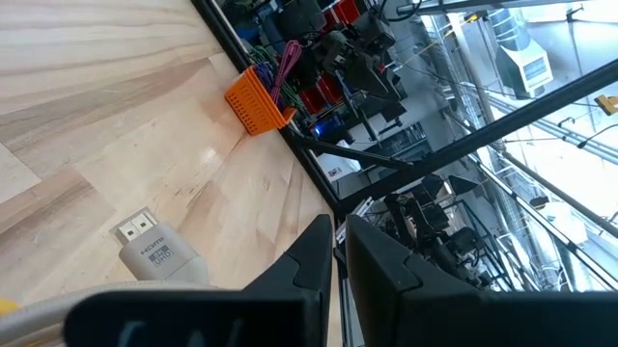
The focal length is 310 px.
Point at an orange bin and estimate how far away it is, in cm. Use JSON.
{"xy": [247, 96], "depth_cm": 53.2}
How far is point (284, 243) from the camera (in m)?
0.48
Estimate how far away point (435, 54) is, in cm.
388.5
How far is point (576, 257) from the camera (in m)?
3.43
